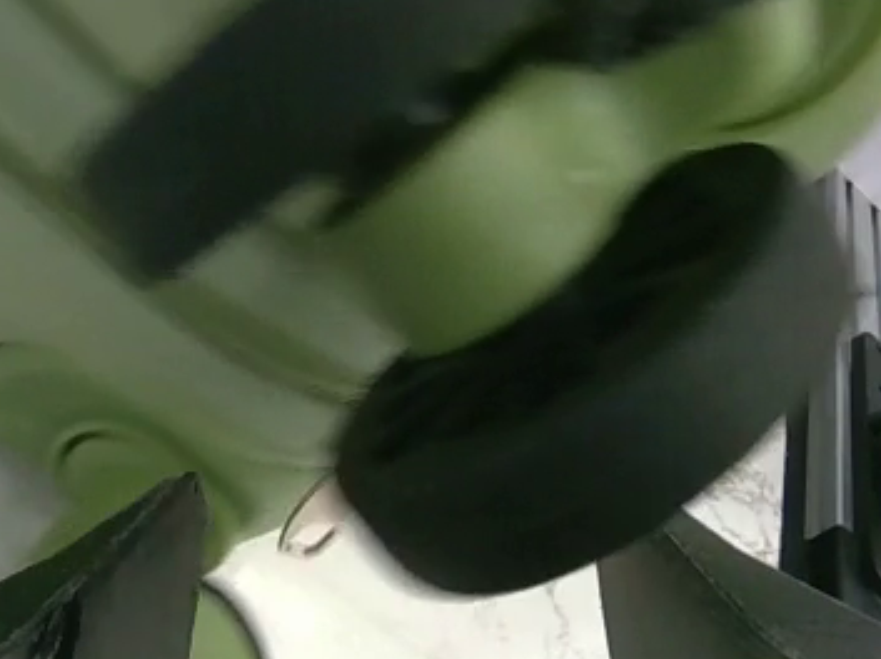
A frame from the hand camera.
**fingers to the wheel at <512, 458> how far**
approx 0.075 m

